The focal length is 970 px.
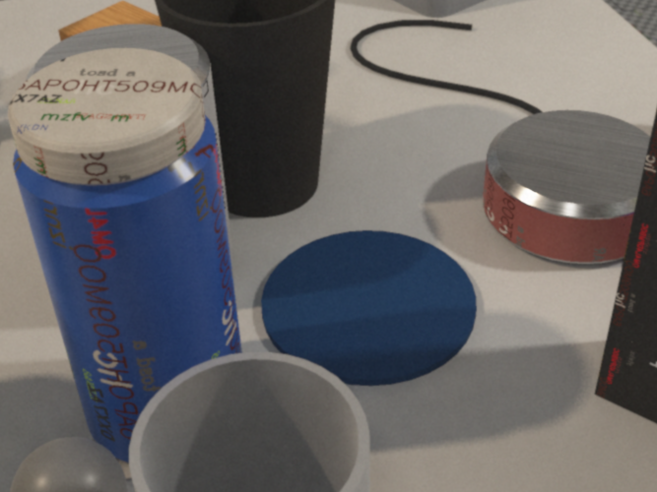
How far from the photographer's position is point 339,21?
0.641 metres

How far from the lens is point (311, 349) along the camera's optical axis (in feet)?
1.344

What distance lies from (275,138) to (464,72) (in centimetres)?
18.2

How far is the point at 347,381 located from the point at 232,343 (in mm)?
64

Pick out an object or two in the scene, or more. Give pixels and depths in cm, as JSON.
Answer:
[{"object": "jar", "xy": [126, 225], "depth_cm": 28.9}, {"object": "coaster", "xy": [369, 306], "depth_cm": 42.8}, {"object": "cup", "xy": [260, 64], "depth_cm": 41.7}]

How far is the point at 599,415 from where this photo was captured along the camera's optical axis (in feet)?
1.261

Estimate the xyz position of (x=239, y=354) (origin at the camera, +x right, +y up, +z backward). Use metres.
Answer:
(-0.027, -0.033, -0.294)

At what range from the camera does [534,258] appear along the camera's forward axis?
45.6 centimetres

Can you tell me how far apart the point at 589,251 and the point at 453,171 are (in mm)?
95

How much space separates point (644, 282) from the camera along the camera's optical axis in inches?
13.59

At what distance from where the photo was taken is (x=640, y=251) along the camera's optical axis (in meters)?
0.339

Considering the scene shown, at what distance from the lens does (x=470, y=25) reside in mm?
622

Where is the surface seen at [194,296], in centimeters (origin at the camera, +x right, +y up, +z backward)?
(-4.4, -1.7, -32.0)

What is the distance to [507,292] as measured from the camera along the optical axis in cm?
43.9
